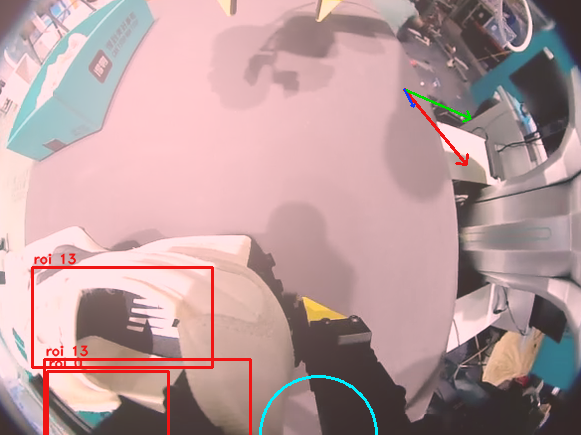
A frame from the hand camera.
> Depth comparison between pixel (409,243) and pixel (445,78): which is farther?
Pixel (445,78).
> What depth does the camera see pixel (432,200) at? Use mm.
Around 277 millimetres.
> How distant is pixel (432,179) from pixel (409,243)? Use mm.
Around 117 millimetres.
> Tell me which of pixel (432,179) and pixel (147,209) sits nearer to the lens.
Pixel (147,209).
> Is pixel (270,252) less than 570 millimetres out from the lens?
Yes.
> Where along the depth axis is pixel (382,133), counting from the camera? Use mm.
Around 279 millimetres.
